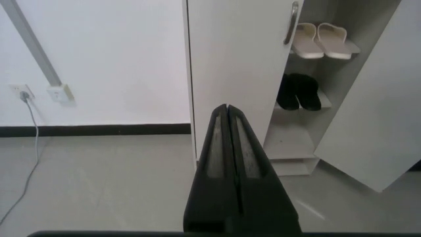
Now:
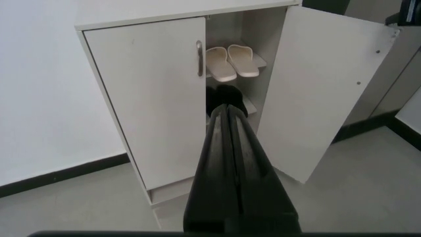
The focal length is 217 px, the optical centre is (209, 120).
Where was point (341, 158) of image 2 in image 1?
out of view
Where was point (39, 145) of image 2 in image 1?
[114, 96]
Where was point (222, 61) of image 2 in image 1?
[308, 40]
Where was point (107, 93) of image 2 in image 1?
[192, 43]
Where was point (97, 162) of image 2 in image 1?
[156, 126]
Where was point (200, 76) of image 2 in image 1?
[285, 44]
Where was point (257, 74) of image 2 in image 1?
[349, 57]
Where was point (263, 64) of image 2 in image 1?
[356, 51]
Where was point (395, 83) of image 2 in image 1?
out of view
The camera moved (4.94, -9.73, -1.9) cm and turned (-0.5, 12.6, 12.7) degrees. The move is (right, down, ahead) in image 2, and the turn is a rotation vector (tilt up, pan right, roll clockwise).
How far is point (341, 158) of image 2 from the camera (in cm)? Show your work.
Same point in image 1: out of view, so can't triangulate
Depth by eye ≈ 117.1 cm
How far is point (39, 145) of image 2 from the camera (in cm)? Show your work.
Same point in image 1: (114, 96)
Lens distortion: small
Without the rotation = (114, 96) rotated by (0.5, -12.6, -12.7) degrees = (46, 121)
Parallax in y = 121 - 145 = -24 px
Pixels from centre = 121 - 120 = 1 px
Depth = (focal length × move down - pixels from centre × move ahead) / parallax = (217 × (-9.73) - 1 × (-1.9)) / (-24) = (-2111.41 - (-1.9)) / (-24) = -2109.51 / (-24) = 87.9 cm
